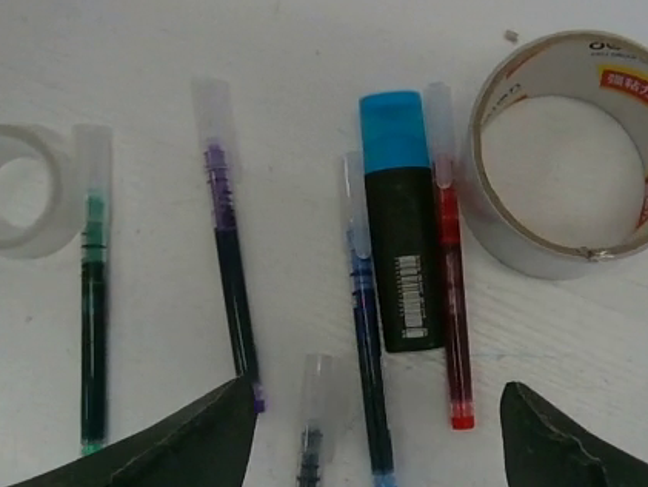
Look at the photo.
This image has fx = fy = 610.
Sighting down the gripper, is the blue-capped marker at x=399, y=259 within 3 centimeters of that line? No.
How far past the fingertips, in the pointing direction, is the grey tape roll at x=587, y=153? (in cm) 14.0 centimeters.
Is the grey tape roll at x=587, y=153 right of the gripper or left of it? Right.
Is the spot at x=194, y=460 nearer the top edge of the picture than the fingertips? No.
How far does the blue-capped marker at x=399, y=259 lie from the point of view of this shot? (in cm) 24.0 centimeters.
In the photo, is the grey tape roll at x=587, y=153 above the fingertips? Yes.
